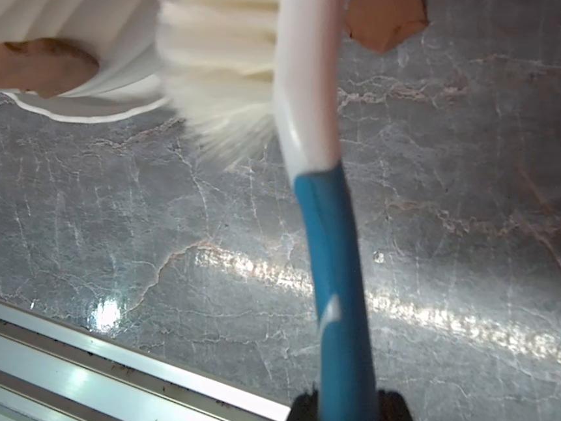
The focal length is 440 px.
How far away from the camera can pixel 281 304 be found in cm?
21.8

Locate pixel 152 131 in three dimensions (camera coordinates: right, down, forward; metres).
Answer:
(-0.064, -0.039, 0.236)

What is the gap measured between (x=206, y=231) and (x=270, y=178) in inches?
1.71

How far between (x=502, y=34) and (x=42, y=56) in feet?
0.545

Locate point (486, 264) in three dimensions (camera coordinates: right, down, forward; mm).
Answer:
(88, 21, 177)

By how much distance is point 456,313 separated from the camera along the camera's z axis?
0.607 ft

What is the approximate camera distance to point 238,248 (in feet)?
0.734

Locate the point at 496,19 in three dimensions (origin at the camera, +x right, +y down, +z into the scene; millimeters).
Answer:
(88, -73, 164)

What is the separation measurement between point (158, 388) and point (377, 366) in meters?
0.124

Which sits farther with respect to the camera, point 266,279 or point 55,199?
point 55,199

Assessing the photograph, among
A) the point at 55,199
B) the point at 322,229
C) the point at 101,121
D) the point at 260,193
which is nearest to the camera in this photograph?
the point at 322,229

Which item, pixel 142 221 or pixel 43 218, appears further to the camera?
pixel 43 218

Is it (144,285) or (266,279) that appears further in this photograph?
(144,285)

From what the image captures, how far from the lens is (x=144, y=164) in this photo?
0.240 meters

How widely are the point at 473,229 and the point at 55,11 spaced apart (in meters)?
0.167

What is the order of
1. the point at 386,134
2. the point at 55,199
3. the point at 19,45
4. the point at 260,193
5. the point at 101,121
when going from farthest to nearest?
the point at 55,199, the point at 101,121, the point at 260,193, the point at 386,134, the point at 19,45

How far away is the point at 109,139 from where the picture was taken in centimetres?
24.7

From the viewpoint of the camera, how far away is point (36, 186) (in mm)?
271

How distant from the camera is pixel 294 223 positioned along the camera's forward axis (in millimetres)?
210

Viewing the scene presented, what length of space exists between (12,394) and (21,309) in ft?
0.165

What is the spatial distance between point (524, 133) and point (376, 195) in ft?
0.217

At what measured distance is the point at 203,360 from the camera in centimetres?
24.0

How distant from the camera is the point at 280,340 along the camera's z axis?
0.724 ft
